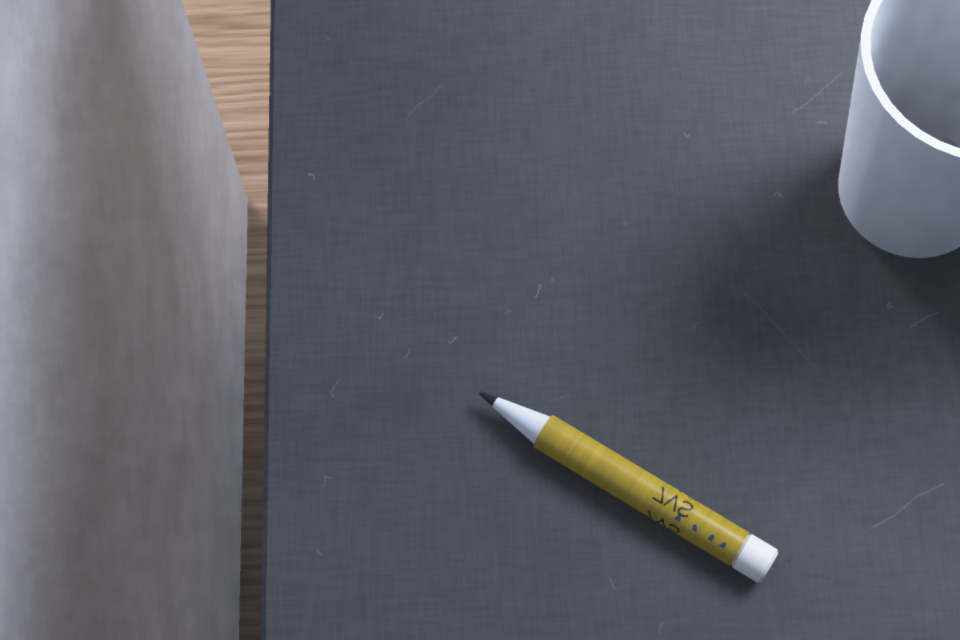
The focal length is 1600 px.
I want to know how far the surface at x=876, y=27 is from the camera. (in inches) Tell me briefly. Answer: Close to 21.4 inches.
How far is the marker at pixel x=640, y=489 from where the picture was taken (inches)? Tell me briefly. Answer: Around 22.1 inches.
Let me know the depth of the surface at x=510, y=234. (in inches) Tell me briefly. Answer: Around 24.2 inches.
Tell me: the surface at x=128, y=262 or the surface at x=203, y=149, which is nearer the camera? Tell me briefly. Answer: The surface at x=128, y=262, it seems.
